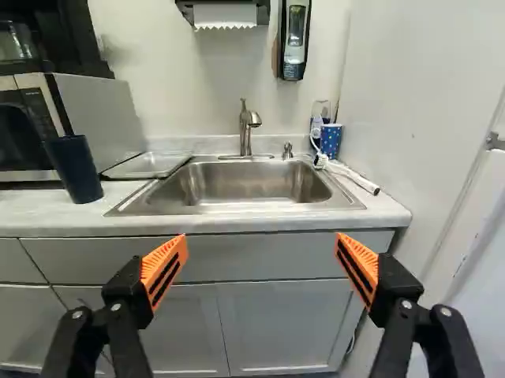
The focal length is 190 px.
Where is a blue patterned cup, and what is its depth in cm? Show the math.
Pixel: (332, 130)
Edges: (320, 140), (340, 141)
Apparent size = √((340 − 320)² + (141 − 140)²) = 20 px
Physical size ≈ 8.0 cm
Distance from the camera = focal length × physical size ÷ apparent size = 190 × 8.0 ÷ 20 = 76.0 cm
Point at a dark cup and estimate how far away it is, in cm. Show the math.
Pixel: (69, 153)
Edges: (63, 137), (85, 203)
Apparent size = √((85 − 63)² + (203 − 137)²) = 70 px
Physical size ≈ 17.1 cm
Distance from the camera = focal length × physical size ÷ apparent size = 190 × 17.1 ÷ 70 = 46.4 cm
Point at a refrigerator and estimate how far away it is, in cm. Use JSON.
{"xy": [421, 105], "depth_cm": 39.7}
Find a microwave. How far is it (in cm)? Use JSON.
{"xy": [44, 106], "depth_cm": 47.9}
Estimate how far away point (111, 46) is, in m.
0.764
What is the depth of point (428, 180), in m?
0.387
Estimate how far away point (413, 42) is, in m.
0.410
